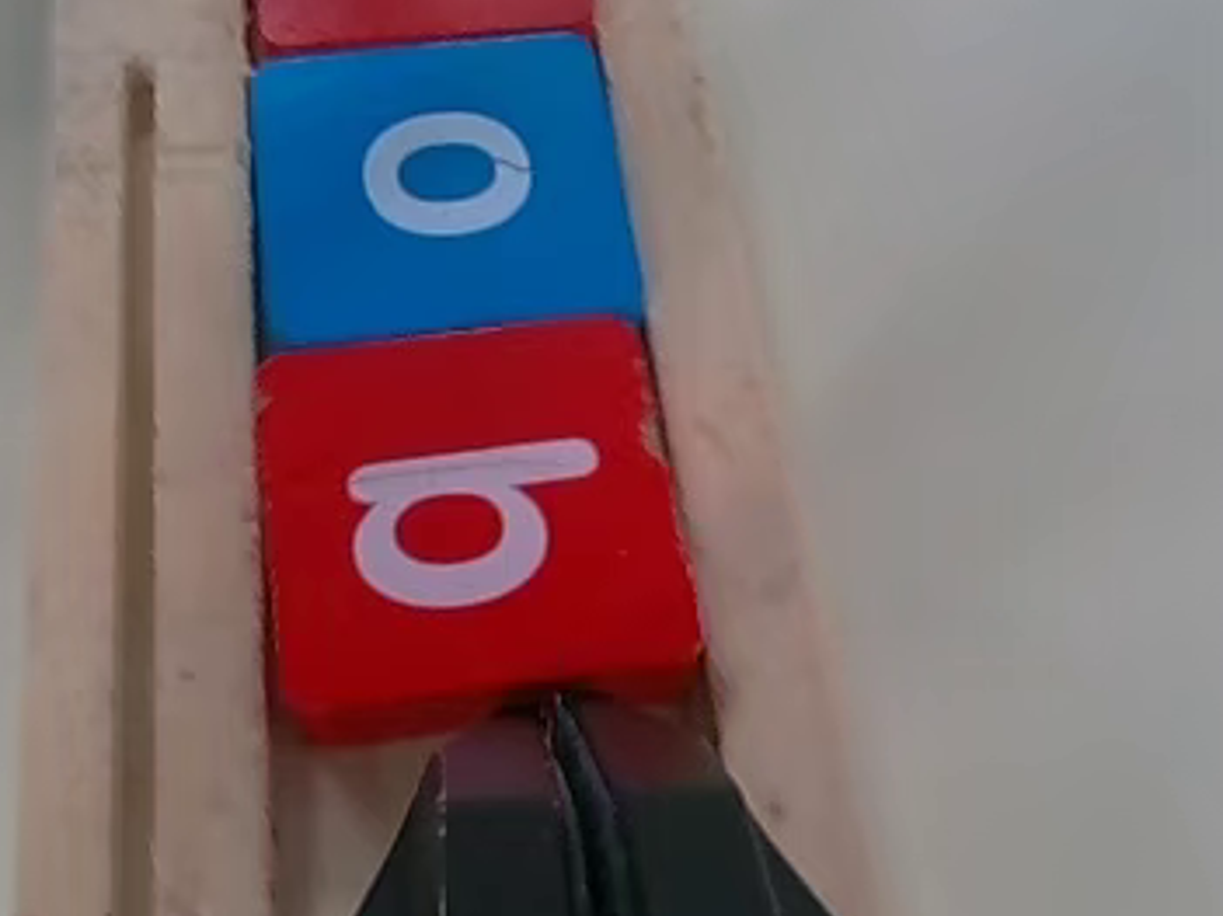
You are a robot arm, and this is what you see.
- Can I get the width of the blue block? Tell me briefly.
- Approximately 1.2 in.
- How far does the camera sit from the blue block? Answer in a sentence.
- It's 4.5 in away.
